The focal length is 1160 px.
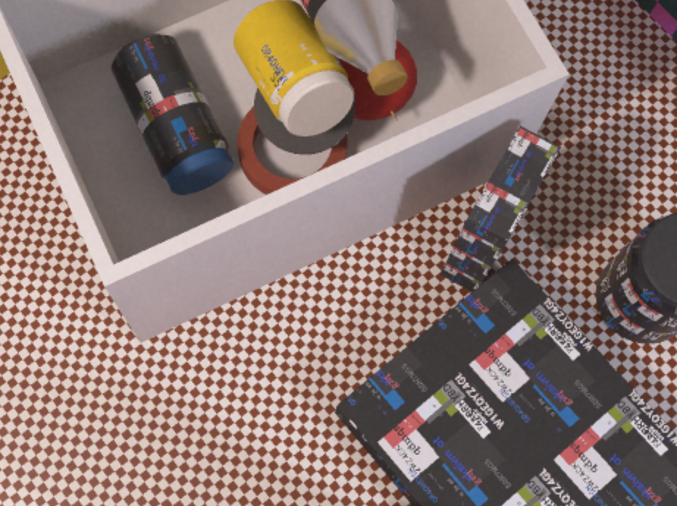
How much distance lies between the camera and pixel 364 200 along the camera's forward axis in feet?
3.230

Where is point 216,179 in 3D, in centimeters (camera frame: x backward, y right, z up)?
(-110.2, -11.7, 7.0)

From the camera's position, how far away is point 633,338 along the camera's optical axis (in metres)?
1.077

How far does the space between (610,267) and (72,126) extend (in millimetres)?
529

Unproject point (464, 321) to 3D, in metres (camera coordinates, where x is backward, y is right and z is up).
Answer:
(-1.039, 0.111, -0.061)

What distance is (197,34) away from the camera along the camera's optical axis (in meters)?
1.160

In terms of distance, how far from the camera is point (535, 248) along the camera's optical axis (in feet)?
3.660

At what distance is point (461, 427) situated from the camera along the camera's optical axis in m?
1.014

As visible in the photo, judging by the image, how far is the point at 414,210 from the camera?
1100 millimetres

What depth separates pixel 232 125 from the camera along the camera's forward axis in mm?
1135

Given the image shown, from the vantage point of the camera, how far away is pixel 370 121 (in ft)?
3.744

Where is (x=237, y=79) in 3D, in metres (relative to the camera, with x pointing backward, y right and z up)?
(-1.148, -0.101, 0.174)

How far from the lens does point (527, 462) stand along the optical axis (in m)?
1.009
